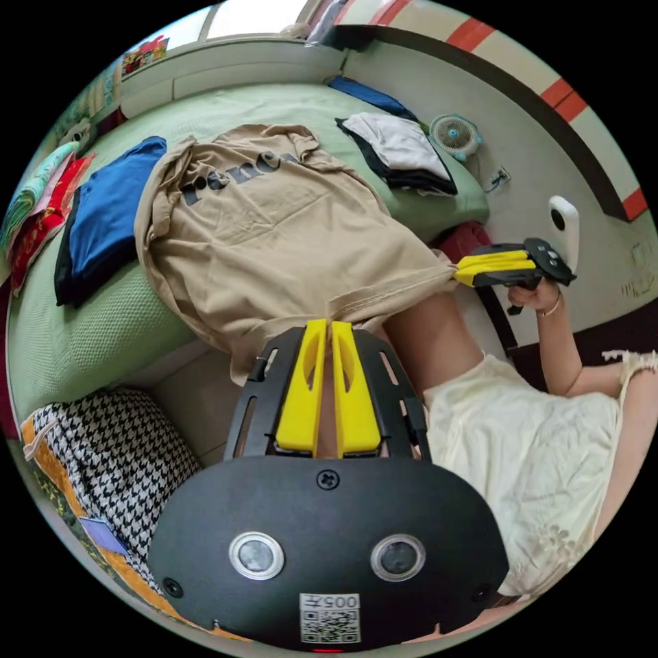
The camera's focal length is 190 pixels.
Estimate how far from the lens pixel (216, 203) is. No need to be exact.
258 millimetres
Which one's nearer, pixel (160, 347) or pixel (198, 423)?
pixel (160, 347)
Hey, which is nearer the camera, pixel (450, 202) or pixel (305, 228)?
pixel (305, 228)
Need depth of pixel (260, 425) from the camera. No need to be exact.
66 millimetres
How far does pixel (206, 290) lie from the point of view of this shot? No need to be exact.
239 millimetres
